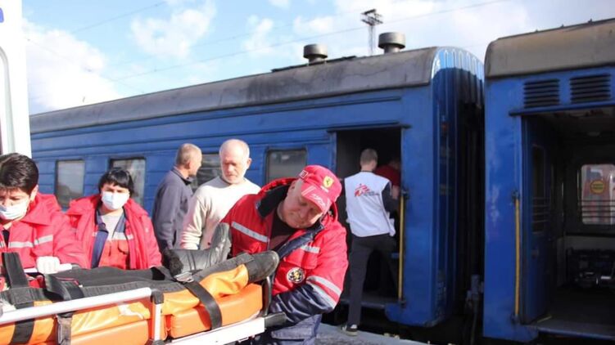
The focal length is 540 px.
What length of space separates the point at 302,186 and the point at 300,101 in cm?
370

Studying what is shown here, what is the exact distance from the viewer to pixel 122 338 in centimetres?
168

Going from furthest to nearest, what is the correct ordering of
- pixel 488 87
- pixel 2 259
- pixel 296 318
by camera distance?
1. pixel 488 87
2. pixel 296 318
3. pixel 2 259

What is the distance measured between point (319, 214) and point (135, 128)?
20.0ft

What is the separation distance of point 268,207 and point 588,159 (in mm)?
5127

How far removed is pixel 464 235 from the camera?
220 inches

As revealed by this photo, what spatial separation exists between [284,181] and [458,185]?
332cm

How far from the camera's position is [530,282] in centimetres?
474

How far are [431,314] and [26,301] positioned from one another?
391 cm

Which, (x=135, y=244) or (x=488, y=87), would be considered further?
(x=488, y=87)

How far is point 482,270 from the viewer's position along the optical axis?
5906 millimetres

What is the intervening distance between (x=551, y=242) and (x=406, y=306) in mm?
1779

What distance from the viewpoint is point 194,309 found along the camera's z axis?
73.9 inches

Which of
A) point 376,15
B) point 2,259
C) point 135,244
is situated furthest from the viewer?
point 376,15

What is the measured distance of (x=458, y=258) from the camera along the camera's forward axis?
5434mm

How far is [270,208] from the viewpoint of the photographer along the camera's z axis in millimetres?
2441

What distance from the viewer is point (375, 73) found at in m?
5.37

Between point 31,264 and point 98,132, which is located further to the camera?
point 98,132

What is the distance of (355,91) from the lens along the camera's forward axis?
5414 mm

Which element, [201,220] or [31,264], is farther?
[201,220]

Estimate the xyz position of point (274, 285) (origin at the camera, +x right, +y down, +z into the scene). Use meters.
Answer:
(-0.14, 0.48, 2.29)

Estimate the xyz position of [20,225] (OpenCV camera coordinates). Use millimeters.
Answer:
(-1277, 235, 2408)

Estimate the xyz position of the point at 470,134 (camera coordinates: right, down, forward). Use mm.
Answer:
(1715, -401, 5703)
